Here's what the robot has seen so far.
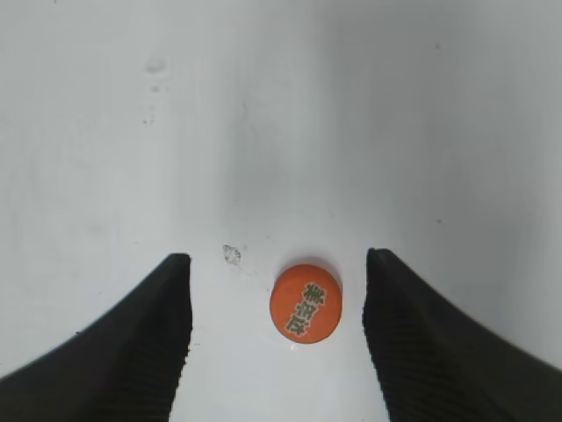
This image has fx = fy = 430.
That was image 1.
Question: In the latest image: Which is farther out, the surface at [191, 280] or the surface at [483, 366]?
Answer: surface at [191, 280]

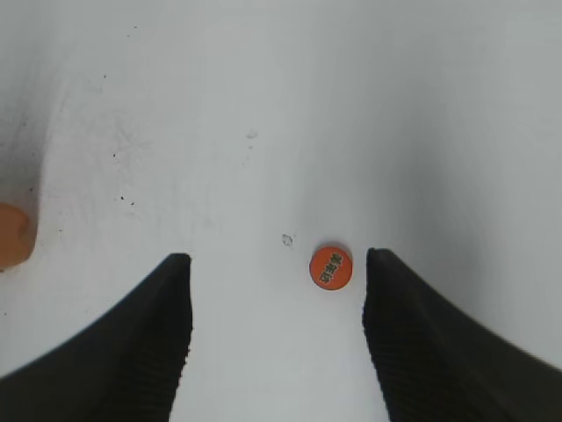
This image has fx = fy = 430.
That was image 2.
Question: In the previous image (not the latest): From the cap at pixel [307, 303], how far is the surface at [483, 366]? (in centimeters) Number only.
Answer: 10.1

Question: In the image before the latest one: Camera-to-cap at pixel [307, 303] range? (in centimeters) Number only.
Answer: 16.5

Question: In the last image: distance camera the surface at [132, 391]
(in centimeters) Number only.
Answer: 7.5

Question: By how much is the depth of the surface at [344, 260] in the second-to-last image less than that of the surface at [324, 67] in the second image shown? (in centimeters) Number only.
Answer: 14.2

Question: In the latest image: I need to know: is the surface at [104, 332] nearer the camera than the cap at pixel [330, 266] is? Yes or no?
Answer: Yes.

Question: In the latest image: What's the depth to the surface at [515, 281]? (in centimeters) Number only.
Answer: 27.8

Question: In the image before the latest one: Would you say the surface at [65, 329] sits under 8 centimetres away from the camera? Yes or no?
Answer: No.

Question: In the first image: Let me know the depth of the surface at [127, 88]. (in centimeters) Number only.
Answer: 17.5

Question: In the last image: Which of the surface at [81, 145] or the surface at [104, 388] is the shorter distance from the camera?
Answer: surface at [104, 388]

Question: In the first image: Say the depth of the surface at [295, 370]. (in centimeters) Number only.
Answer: 18.3

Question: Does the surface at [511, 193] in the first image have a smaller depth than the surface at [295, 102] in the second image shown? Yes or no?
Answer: Yes.

